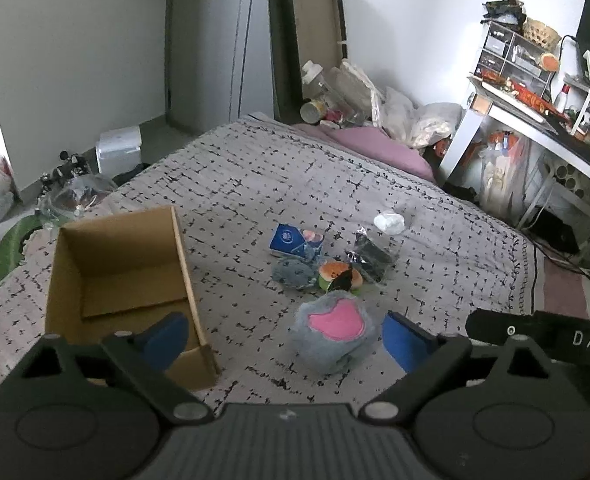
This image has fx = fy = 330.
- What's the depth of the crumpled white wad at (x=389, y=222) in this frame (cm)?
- approximately 50.2 centimeters
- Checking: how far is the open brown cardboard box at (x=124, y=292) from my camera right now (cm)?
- approximately 37.0 centimeters
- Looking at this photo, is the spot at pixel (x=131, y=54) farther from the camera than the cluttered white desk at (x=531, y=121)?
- yep
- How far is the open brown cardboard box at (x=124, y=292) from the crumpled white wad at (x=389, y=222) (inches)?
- approximately 15.8 inches
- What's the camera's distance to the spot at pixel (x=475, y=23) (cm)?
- approximately 72.8 centimeters
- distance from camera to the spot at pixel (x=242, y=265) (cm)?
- approximately 43.5 centimeters
